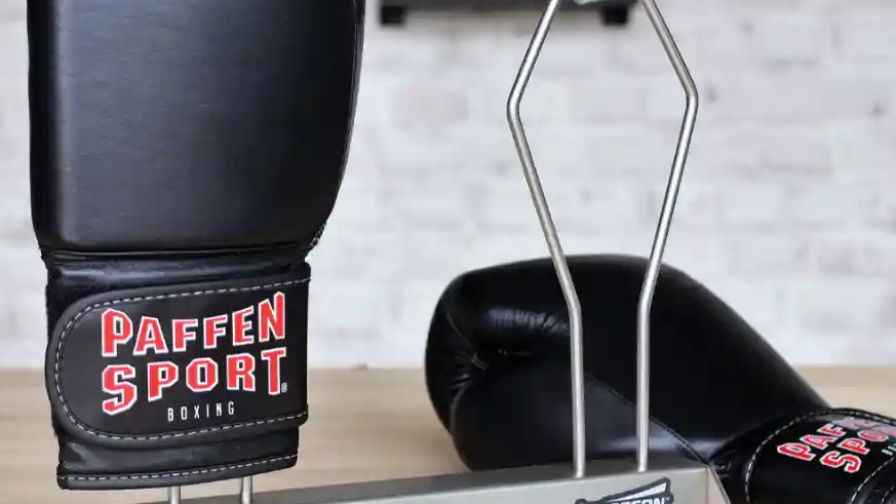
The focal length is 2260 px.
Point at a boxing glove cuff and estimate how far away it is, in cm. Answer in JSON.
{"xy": [181, 381], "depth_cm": 97.1}
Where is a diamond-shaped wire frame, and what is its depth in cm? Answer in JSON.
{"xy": [544, 204], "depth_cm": 105.9}
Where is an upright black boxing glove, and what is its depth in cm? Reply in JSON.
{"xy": [179, 120], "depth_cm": 95.3}
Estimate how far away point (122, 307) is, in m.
0.957
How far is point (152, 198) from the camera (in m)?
0.951
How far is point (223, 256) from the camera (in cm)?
97.8
